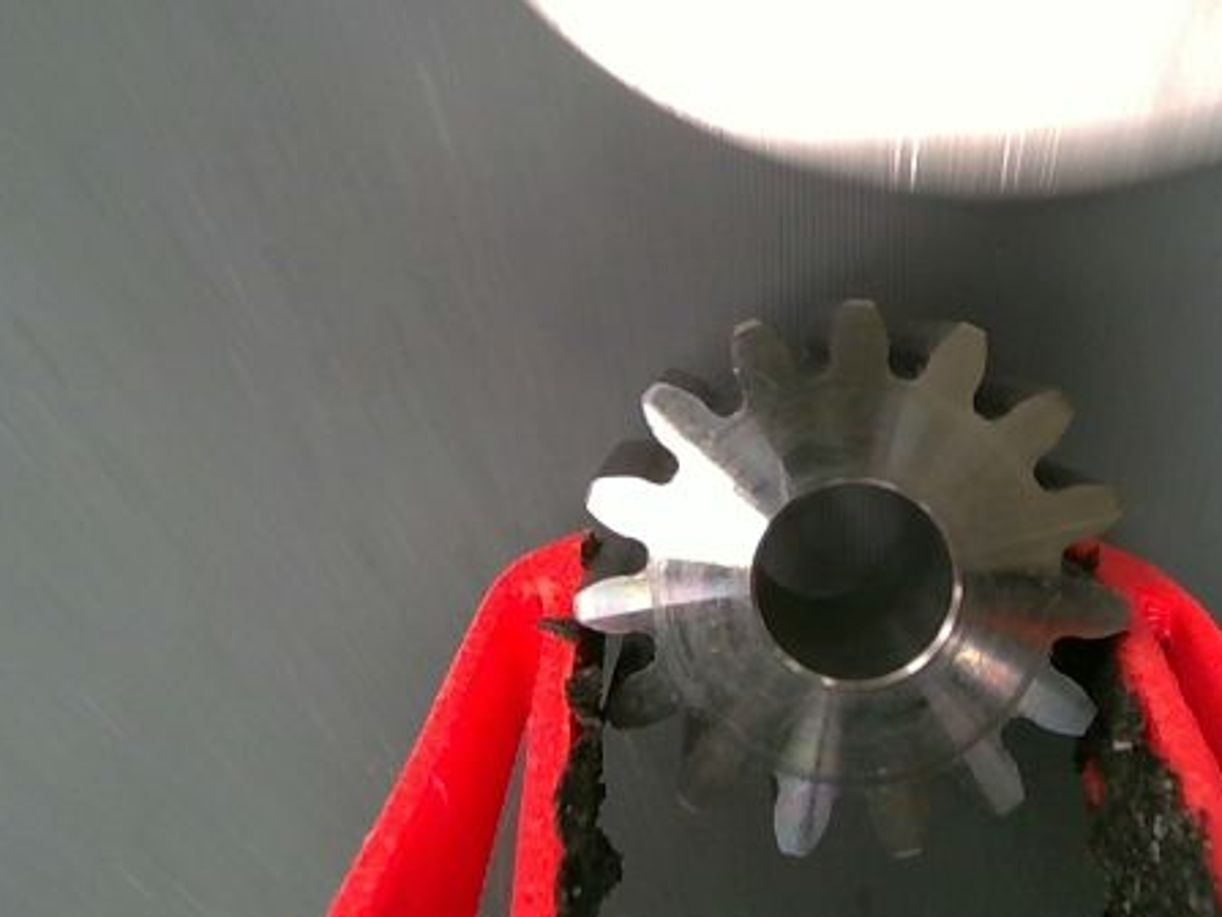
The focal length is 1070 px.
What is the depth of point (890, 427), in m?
0.078
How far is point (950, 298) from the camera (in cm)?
12.0
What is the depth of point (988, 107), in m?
0.114
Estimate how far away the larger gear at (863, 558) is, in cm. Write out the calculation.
Physical size ≈ 3.7 cm
Edge pixels: (755, 769), (980, 332)
Apparent size = sqrt((980 - 755)^2 + (769 - 332)^2) = 492 px
Distance from the camera = focal length * physical size / apparent size = 1070 * 3.7 / 492 = 8.0 cm
